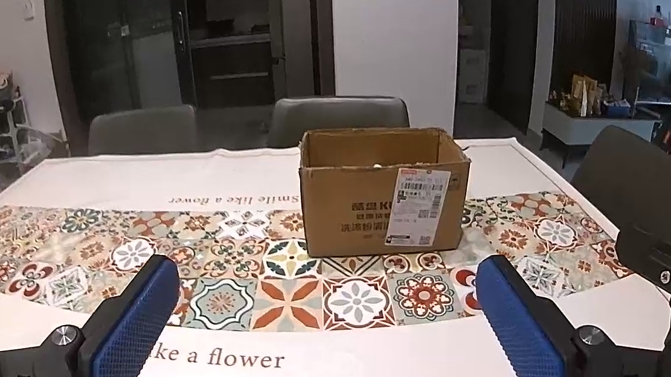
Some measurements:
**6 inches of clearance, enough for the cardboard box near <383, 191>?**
No

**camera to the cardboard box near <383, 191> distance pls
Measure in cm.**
49.3 centimetres

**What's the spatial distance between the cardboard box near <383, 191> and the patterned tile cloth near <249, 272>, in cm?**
22.8 centimetres

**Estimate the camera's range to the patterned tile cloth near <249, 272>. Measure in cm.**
51.5 centimetres

